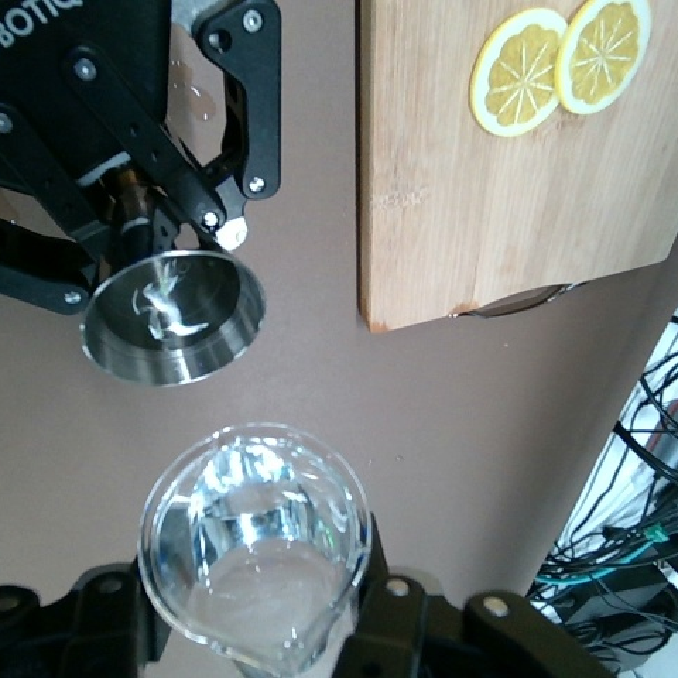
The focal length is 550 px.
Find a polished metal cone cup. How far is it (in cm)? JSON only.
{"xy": [180, 311], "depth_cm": 15.4}
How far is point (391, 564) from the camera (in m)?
0.59
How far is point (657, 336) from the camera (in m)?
0.48
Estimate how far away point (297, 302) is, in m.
0.34
